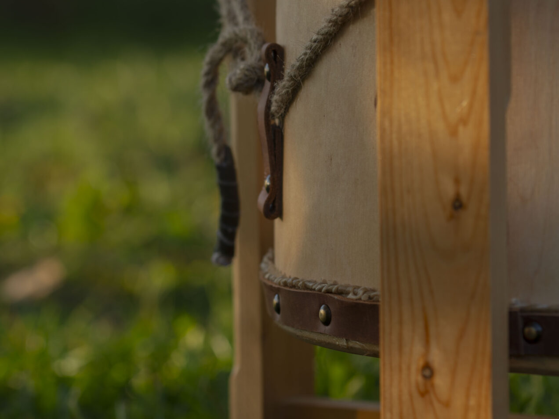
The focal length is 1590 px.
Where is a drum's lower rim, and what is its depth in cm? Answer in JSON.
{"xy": [332, 321], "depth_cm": 101.2}
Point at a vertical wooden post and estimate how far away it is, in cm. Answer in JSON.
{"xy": [441, 240], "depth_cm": 92.0}
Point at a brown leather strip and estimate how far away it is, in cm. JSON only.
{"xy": [271, 135], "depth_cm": 107.6}
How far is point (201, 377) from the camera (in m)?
1.511
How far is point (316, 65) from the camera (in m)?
1.024
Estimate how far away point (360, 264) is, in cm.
99.8
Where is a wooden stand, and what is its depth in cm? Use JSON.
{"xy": [254, 329], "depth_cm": 124.8}
